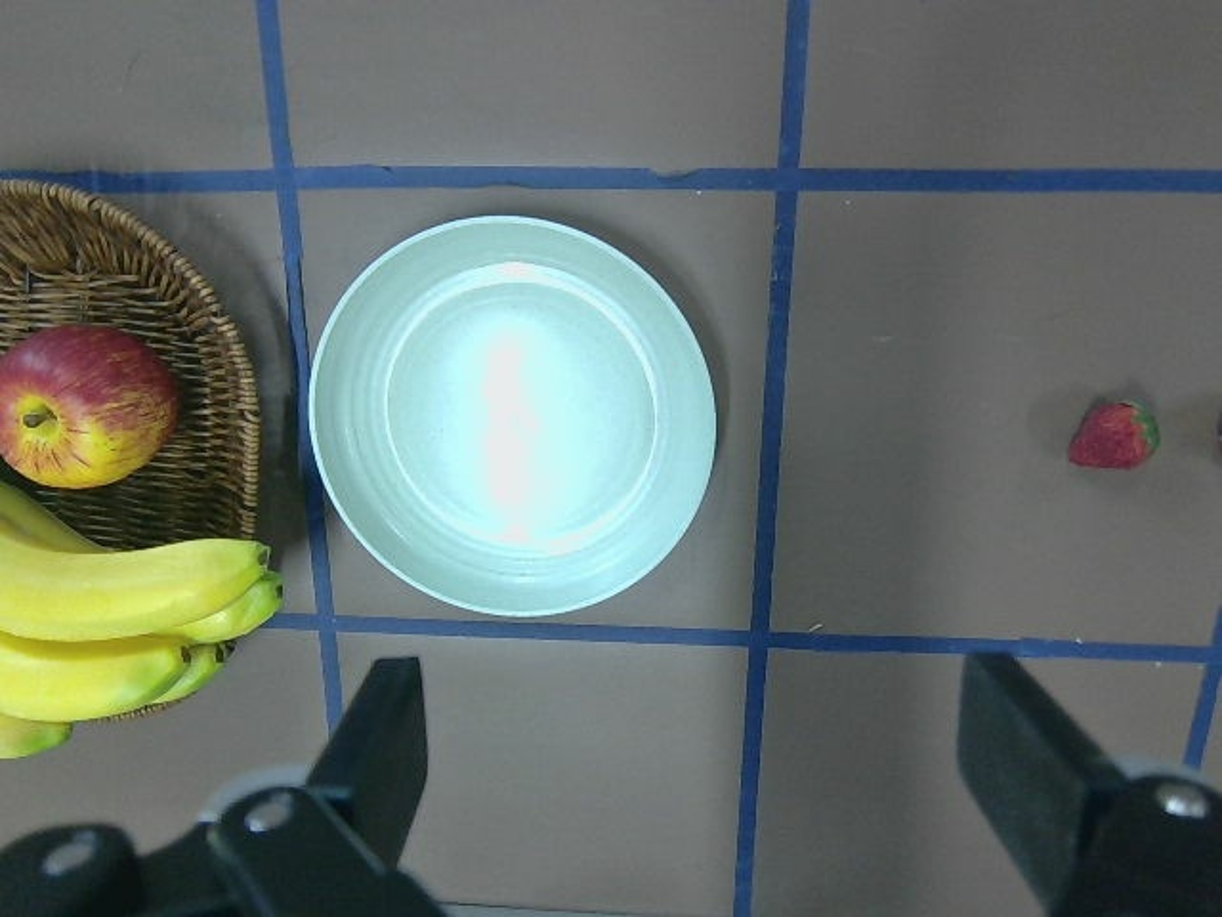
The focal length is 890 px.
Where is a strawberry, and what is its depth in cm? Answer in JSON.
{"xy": [1117, 434], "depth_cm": 41.3}
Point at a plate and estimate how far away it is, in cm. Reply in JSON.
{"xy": [516, 411], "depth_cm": 44.7}
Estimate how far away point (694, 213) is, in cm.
42.1
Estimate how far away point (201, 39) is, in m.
0.414
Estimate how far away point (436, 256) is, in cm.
41.7
